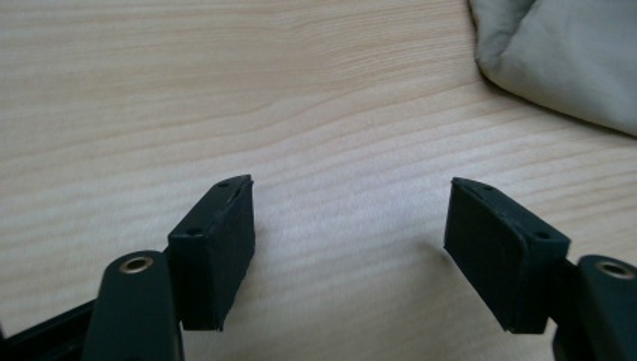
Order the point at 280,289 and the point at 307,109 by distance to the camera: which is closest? The point at 280,289
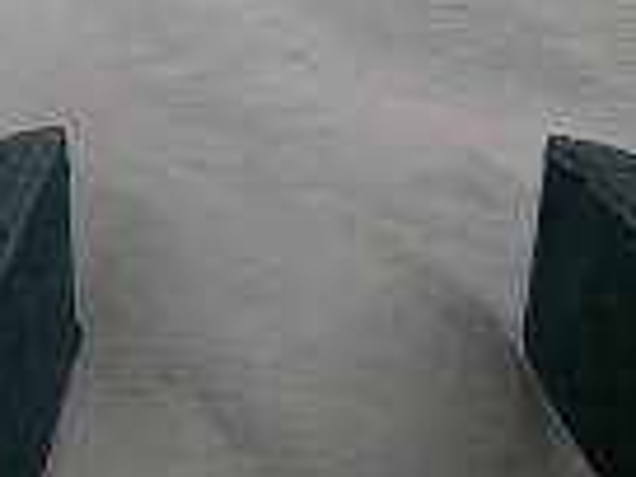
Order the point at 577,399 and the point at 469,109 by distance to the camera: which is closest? The point at 577,399
